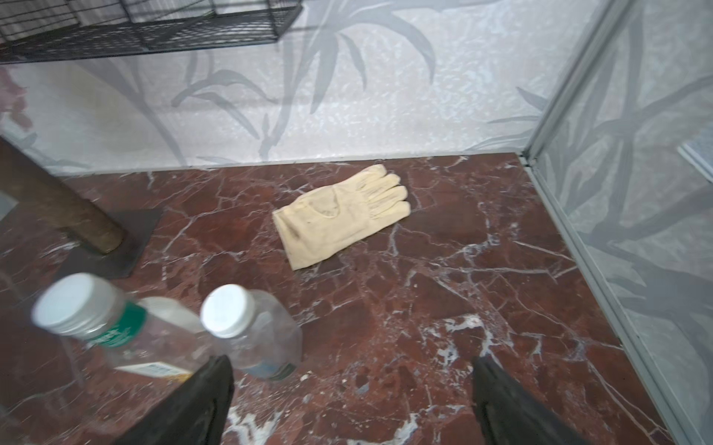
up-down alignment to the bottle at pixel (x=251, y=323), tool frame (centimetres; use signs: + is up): -8.6
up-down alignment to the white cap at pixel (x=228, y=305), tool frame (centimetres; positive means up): -6.8
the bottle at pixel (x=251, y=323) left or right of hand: left
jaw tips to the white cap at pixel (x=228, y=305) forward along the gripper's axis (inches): 4.0
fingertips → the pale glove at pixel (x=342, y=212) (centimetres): 37.9
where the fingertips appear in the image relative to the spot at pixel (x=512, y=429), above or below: above
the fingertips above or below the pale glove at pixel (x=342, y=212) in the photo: below
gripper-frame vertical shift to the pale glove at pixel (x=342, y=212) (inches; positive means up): -4.0
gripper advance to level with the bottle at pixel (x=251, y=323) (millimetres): 100
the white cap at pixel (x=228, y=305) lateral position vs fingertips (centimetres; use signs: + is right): -10.5
